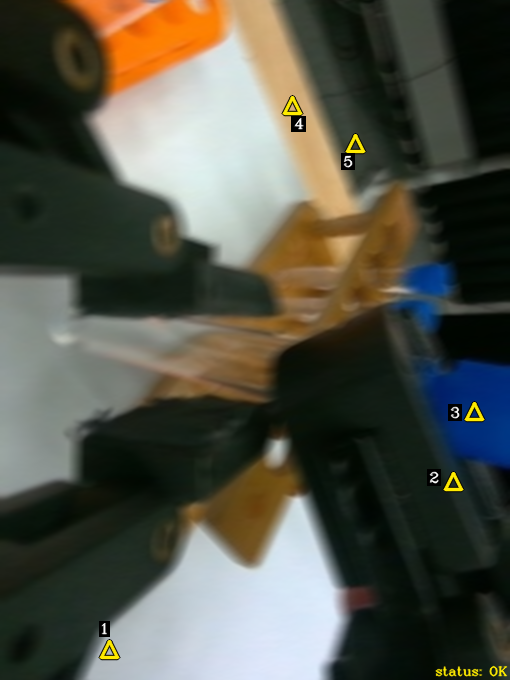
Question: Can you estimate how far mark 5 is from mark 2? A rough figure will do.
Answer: 1870 millimetres

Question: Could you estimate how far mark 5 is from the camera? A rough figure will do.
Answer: 1731 millimetres

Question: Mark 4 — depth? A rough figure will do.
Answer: 378 millimetres

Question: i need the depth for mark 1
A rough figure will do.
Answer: 232 millimetres

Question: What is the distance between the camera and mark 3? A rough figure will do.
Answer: 75 millimetres

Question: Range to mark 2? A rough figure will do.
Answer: 69 millimetres

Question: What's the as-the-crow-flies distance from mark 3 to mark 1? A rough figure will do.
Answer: 236 millimetres

